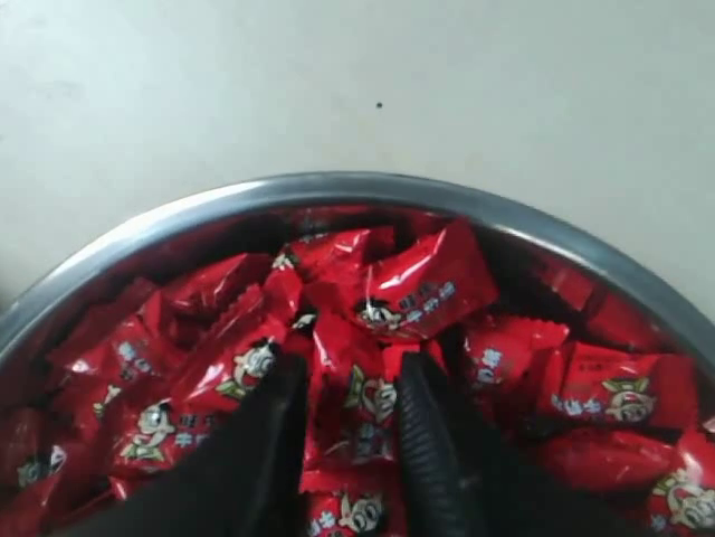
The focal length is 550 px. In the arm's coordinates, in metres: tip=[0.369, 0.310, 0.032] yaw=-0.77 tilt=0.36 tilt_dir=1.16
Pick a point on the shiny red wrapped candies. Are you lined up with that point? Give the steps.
Shiny red wrapped candies: at (368, 398)
Where the gripper would land: (358, 377)
Error right in the picture ≈ 0.002 m
Error up in the picture ≈ -0.005 m
Picture right, in the arm's axes = (cos(yaw), sin(yaw)) = (cos(-0.77), sin(-0.77)) = (0.718, -0.696)
Picture up, in the arm's axes = (-sin(yaw), cos(yaw)) = (0.696, 0.718)
Move = error right × picture right + error up × picture up = 0.002 × (0.718, -0.696) + (-0.005) × (0.696, 0.718) = (-0.002, -0.005) m
Target = tip + move = (0.369, 0.310) + (-0.002, -0.005) = (0.367, 0.305) m
Length of the move = √((-0.002)² + (-0.005)²) = 0.005 m
Lined up (within 0.02 m)? 0.005 < 0.02, so yes
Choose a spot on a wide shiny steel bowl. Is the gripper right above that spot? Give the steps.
Wide shiny steel bowl: at (335, 187)
Where the gripper would land: (358, 377)
Error right in the picture ≈ -0.007 m
Error up in the picture ≈ 0.046 m
Picture right, in the arm's axes = (cos(yaw), sin(yaw)) = (cos(-0.77), sin(-0.77)) = (0.718, -0.696)
Picture up, in the arm's axes = (-sin(yaw), cos(yaw)) = (0.696, 0.718)
Move = error right × picture right + error up × picture up = -0.007 × (0.718, -0.696) + 0.046 × (0.696, 0.718) = (0.027, 0.038) m
Target = tip + move = (0.369, 0.310) + (0.027, 0.038) = (0.396, 0.348) m
Length of the move = √(0.027² + 0.038²) = 0.047 m
Lined up (within 0.02 m)? 0.047 ≥ 0.02, so no
